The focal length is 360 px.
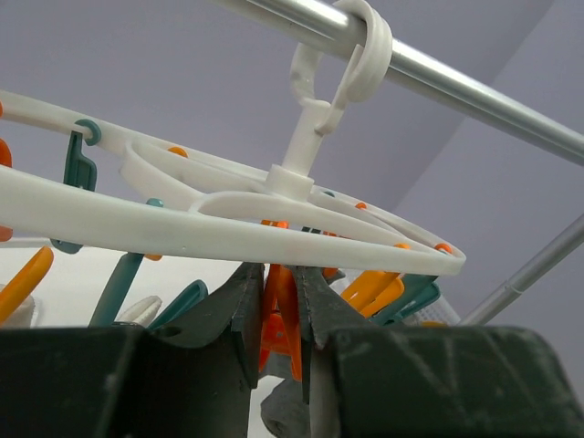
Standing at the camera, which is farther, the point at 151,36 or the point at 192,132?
the point at 192,132

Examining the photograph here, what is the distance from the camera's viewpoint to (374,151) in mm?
800

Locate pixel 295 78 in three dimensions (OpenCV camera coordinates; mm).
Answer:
(0, -67, 165)

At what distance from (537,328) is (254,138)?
25.94 inches

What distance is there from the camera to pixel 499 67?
0.760m

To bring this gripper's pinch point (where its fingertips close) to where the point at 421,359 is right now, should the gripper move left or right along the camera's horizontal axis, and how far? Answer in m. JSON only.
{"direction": "right", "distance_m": 0.017}

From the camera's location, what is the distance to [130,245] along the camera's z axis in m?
0.091

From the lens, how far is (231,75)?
1.777 feet

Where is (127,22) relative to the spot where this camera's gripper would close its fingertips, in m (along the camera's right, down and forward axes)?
(-0.203, -0.268, 0.292)

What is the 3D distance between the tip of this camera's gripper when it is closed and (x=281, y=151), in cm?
55.8

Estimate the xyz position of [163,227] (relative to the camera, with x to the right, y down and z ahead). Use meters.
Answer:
(-0.034, 0.001, 0.094)

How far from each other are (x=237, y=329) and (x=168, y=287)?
0.604m

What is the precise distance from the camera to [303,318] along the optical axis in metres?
0.082

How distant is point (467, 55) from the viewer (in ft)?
2.329

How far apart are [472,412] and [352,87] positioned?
0.141 metres

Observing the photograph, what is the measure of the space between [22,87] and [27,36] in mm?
67

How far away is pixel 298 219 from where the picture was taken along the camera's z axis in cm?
15.7

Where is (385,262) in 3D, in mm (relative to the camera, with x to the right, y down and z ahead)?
(36, 15, 143)

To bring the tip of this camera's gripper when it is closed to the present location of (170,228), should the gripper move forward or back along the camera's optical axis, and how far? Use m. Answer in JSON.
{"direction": "back", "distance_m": 0.055}

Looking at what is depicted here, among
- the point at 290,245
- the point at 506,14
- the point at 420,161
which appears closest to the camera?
the point at 290,245

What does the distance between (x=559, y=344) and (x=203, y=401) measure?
2.691 ft

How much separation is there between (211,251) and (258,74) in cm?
51.5

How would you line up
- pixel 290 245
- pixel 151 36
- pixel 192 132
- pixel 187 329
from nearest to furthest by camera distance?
pixel 187 329
pixel 290 245
pixel 151 36
pixel 192 132

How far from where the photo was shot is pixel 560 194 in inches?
26.59

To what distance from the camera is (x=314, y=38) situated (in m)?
0.167

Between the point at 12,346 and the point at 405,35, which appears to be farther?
the point at 405,35
